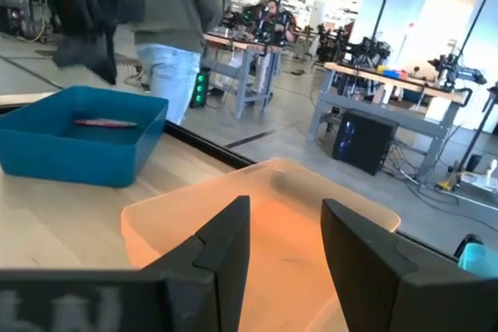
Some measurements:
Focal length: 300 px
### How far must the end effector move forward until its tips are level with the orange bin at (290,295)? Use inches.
5.6

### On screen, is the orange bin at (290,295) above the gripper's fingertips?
no

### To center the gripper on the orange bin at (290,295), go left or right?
right

